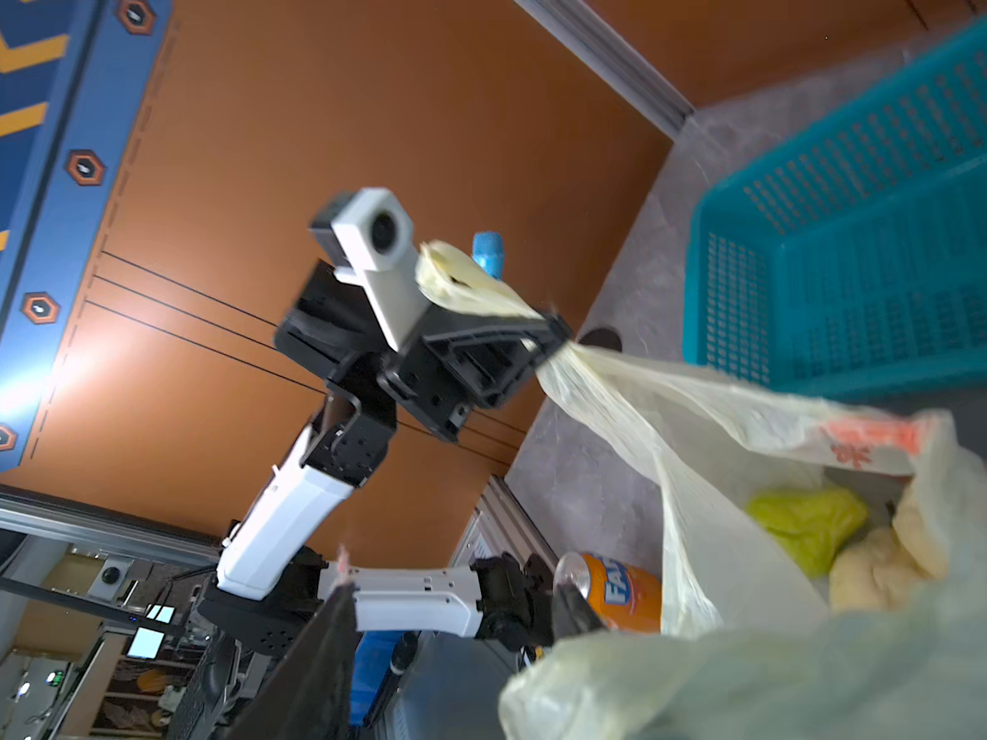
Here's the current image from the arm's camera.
For the fingers to line up with the bag seen at x=607, y=387, the hand should shift 0.077 metres to the right.
The lateral offset of the orange can seen at x=619, y=589 from the gripper fingertips is 0.170 metres to the right.
The forward distance from the fingertips along the tool axis to the bag seen at x=607, y=387 is 0.127 metres.
The fingertips would draw even with the orange can seen at x=619, y=589 after a forward move of 0.236 metres.
